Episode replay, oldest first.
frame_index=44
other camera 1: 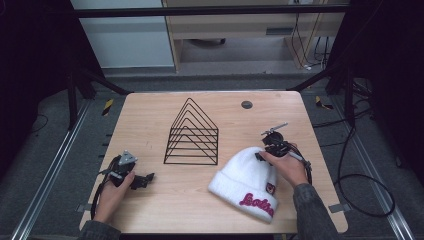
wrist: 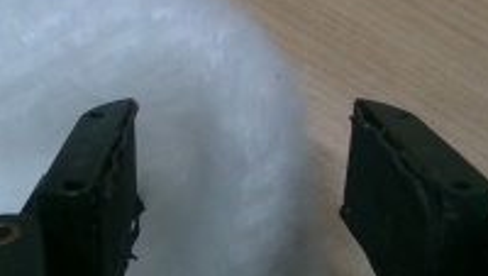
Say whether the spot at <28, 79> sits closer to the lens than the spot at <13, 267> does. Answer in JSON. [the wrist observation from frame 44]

{"value": false}

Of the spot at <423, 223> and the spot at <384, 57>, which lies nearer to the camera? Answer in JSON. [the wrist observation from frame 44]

{"value": "spot at <423, 223>"}

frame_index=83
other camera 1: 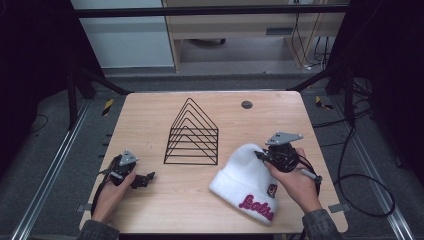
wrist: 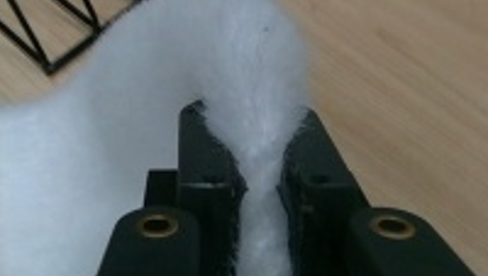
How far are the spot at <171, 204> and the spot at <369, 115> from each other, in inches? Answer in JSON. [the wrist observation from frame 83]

{"value_in": 7.5}

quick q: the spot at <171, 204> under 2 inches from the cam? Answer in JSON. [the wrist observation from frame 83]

{"value": false}

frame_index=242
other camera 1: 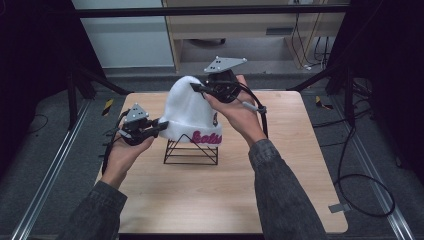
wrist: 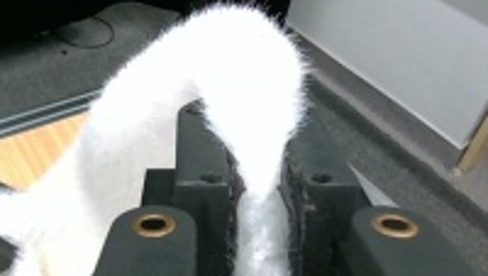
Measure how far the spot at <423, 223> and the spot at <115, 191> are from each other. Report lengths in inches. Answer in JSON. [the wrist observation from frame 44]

{"value_in": 1.7}

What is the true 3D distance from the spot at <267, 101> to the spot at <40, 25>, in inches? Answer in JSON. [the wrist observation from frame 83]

{"value_in": 7.8}

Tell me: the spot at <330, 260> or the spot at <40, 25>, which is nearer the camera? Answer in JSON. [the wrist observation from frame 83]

{"value": "spot at <330, 260>"}

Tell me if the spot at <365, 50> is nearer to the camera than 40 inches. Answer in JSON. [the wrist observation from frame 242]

{"value": false}

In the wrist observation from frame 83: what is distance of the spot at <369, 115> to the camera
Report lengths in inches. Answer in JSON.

{"value_in": 10.3}

